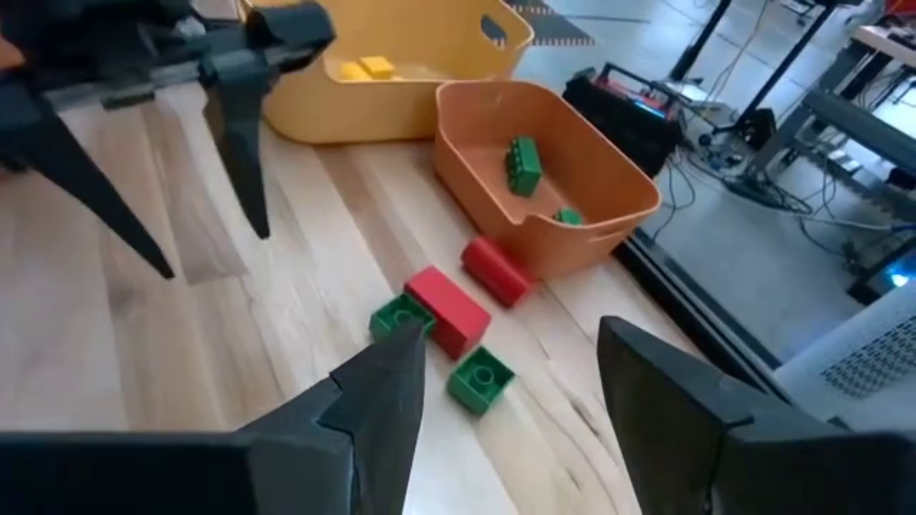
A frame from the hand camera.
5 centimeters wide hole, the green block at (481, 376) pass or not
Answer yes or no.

yes

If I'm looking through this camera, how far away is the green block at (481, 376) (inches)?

12.2 inches

